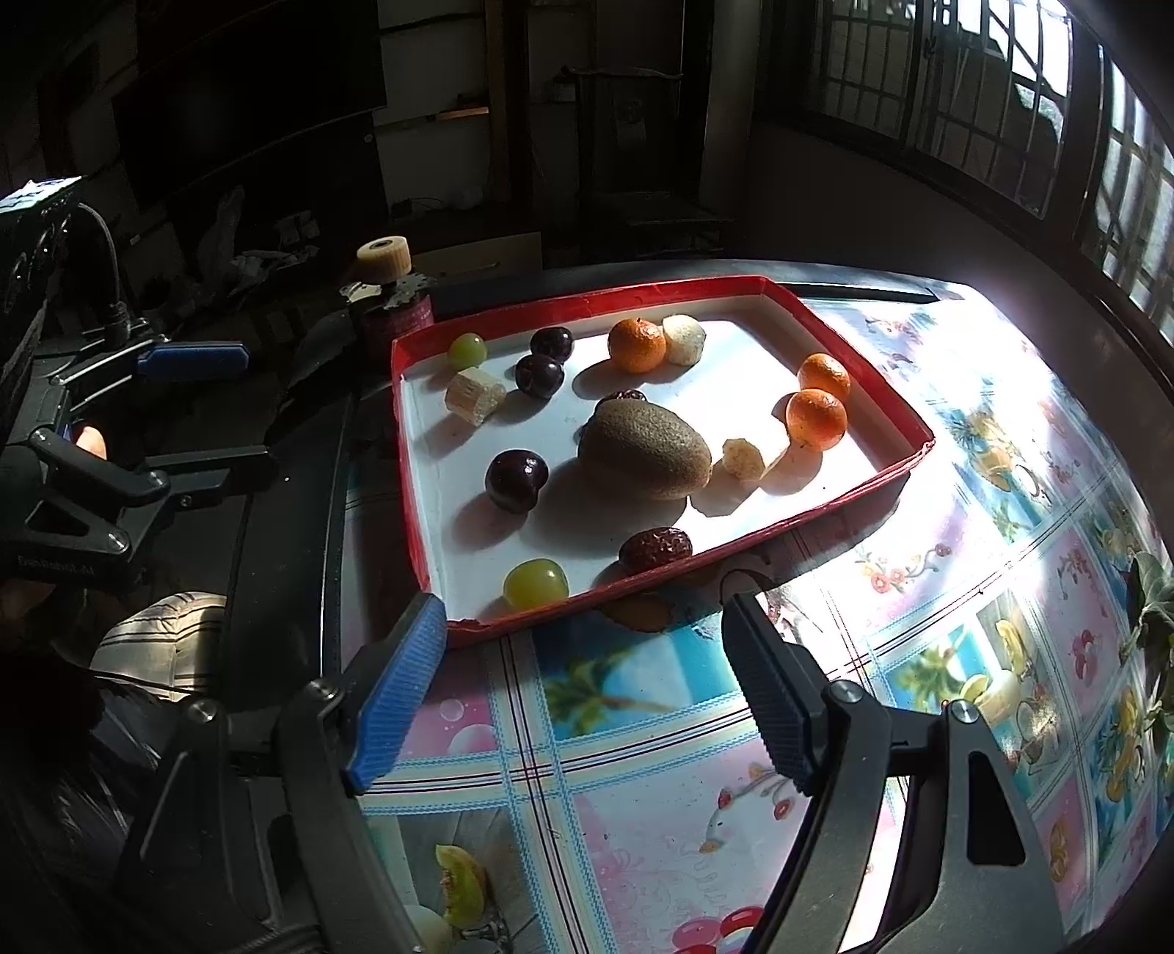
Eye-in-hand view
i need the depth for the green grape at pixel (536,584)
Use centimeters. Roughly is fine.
17 centimeters.
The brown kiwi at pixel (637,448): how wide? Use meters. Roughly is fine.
0.06 meters.
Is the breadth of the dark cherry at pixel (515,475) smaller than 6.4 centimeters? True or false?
True.
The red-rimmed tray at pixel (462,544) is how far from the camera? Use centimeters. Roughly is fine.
20 centimeters.
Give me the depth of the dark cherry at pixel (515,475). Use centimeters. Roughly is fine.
20 centimeters.
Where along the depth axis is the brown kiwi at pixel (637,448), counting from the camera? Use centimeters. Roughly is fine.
19 centimeters.
